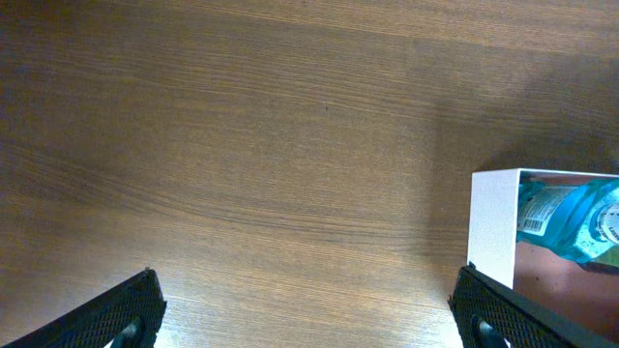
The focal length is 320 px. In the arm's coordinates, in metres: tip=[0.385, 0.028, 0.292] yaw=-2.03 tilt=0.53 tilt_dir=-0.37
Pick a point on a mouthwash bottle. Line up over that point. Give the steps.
Mouthwash bottle: at (568, 214)
Where the gripper would land: (322, 218)
Offset right in the image: about 0.219 m
Offset up in the image: about 0.013 m
Image right, in the arm's axes = (cos(yaw), sin(yaw)) = (cos(-2.03), sin(-2.03)) = (-0.443, -0.896)
Image up, in the arm's axes = (-sin(yaw), cos(yaw)) = (0.896, -0.443)
Move = offset right * image right + offset up * image up = 0.219 * (-0.443, -0.896) + 0.013 * (0.896, -0.443) = (-0.085, -0.202) m
New position = tip + move = (0.385, 0.028) + (-0.085, -0.202) = (0.300, -0.174) m
Distance to move = sqrt((-0.085)^2 + (-0.202)^2) = 0.219 m
Lined up before moving (within 0.02 m)? 0.219 >= 0.02, so no
